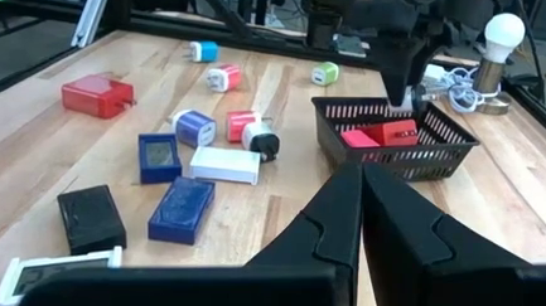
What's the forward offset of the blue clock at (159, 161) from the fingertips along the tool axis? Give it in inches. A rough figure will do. 9 in forward.
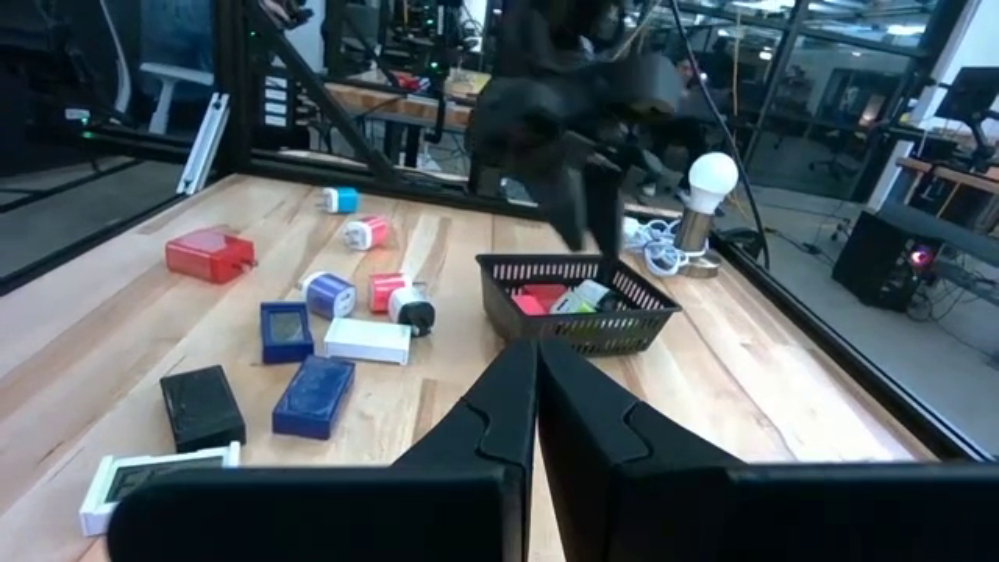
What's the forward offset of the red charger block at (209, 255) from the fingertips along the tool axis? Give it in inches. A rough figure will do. 13 in forward.
